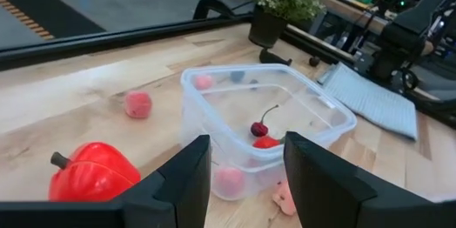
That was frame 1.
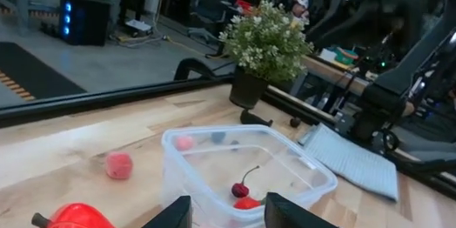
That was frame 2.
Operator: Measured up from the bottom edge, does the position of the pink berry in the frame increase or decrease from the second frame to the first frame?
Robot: increase
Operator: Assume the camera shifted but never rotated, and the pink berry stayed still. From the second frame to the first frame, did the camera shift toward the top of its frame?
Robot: no
